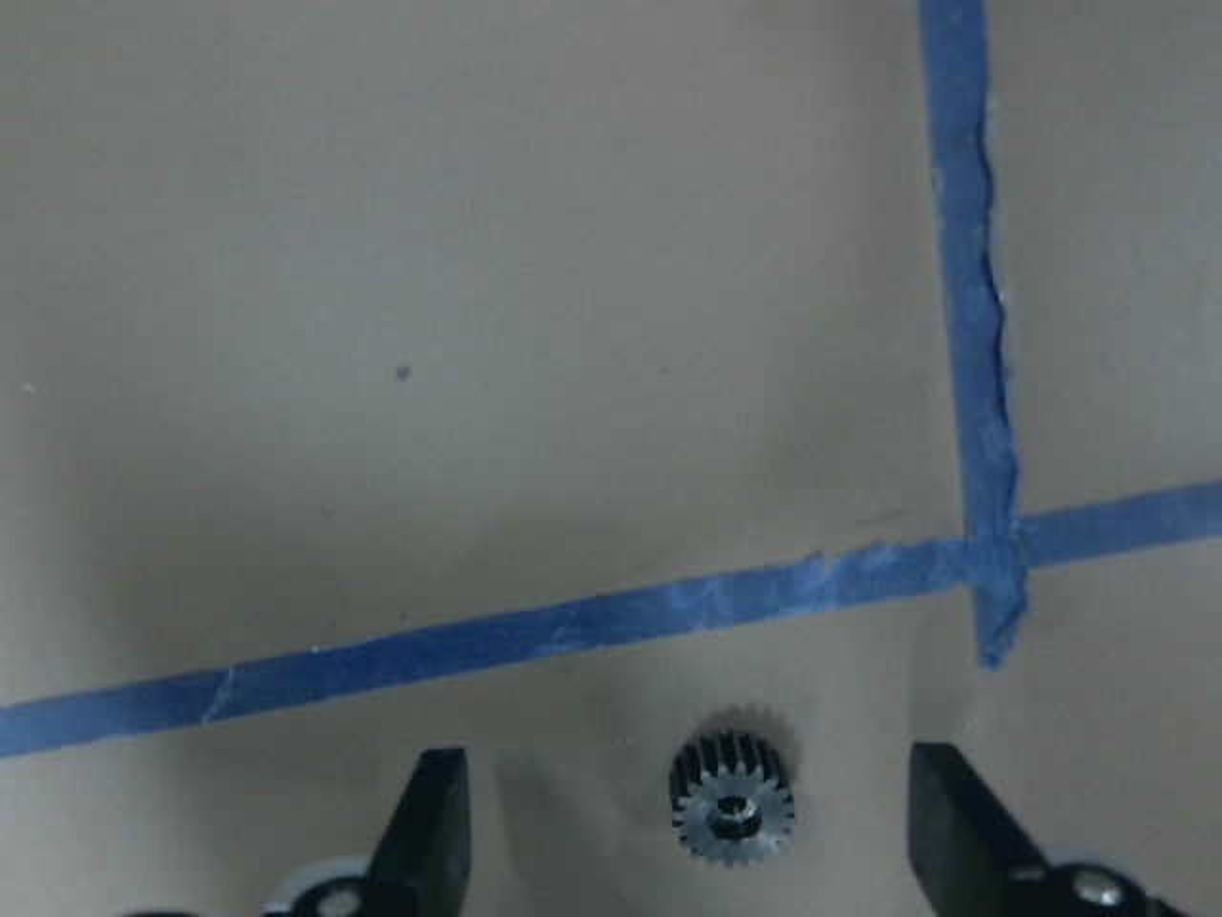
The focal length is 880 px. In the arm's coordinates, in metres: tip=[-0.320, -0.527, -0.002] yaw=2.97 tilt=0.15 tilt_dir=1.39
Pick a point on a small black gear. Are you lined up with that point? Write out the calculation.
Small black gear: at (732, 797)
Where the gripper would land: (684, 778)
Offset right in the picture ≈ 0.009 m
Offset up in the picture ≈ -0.003 m
Picture right, in the arm's axes = (cos(yaw), sin(yaw)) = (cos(2.97), sin(2.97)) = (-0.985, 0.171)
Picture up, in the arm's axes = (-sin(yaw), cos(yaw)) = (-0.171, -0.985)
Move = offset right · picture right + offset up · picture up = 0.009 · (-0.985, 0.171) + (-0.003) · (-0.171, -0.985) = (-0.008, 0.004) m
New position = tip + move = (-0.320, -0.527) + (-0.008, 0.004) = (-0.328, -0.523) m
Length of the move = √((-0.008)² + 0.004²) = 0.009 m
Lined up (within 0.02 m)? 0.009 < 0.02, so yes
